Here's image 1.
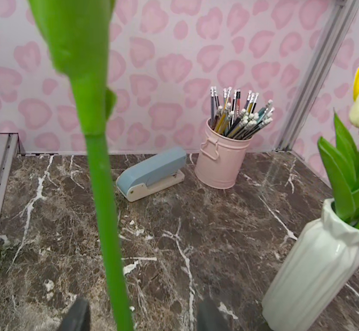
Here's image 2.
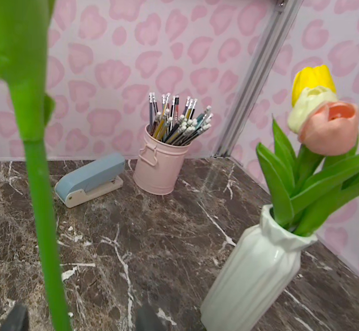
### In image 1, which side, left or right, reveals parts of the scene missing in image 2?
left

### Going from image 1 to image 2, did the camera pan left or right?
right

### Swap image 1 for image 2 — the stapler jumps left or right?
left

